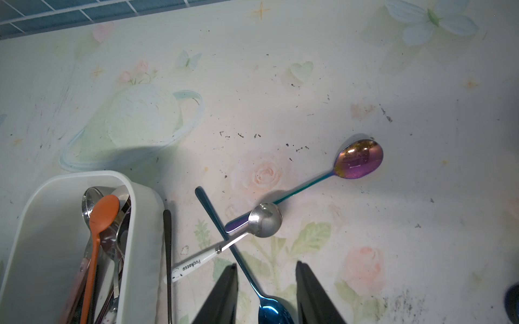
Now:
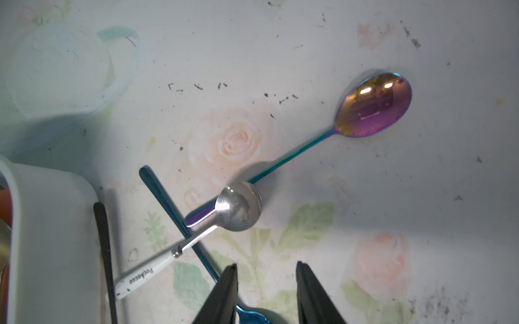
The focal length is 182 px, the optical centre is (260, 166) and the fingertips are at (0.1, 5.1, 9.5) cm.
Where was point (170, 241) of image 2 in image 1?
[212, 241]
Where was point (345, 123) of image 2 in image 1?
[340, 169]
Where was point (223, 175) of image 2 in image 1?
[254, 198]
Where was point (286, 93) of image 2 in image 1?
[301, 145]
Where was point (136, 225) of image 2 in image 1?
[188, 228]
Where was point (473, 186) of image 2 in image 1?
[429, 218]
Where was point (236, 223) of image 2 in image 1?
[263, 232]
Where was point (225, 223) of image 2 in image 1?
[254, 231]
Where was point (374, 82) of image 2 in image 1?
[357, 145]
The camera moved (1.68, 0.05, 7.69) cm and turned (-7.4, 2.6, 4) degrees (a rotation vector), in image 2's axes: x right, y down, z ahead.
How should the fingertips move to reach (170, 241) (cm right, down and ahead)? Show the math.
In image 1: (212, 241)
Lens distortion: small
With the camera's turn undone = (212, 241) rotated by (7.4, -2.6, -4) degrees = (210, 219)
Shift in x = 210 - 170 = 40 px
Pixels from centre = 210 - 260 = -50 px
Depth = (focal length * move right - pixels from centre * move ahead) / shift = (182 * 1.68 - (-50) * 7.69) / 40 = (305.76 - (-384.5)) / 40 = 690.26 / 40 = 17.3 cm
Right of the camera ≈ -8.7 cm
Down from the camera ≈ 6.6 cm
Offset = (right, down, depth) - fingertips = (-8.7, 6.6, 17.3) - (0.1, 5.1, 9.5) = (-8.8, 1.5, 7.8) cm
Between the fingers? no
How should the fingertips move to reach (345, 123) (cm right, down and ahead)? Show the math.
In image 1: (340, 169)
Lens distortion: small, but non-square pixels can throw off triangulation
Depth by eye ≈ 15.2 cm
Right of the camera ≈ 7.0 cm
Down from the camera ≈ -3.3 cm
Offset = (right, down, depth) - fingertips = (7.0, -3.3, 15.2) - (0.1, 5.1, 9.5) = (6.9, -8.4, 5.7) cm
Between the fingers? no
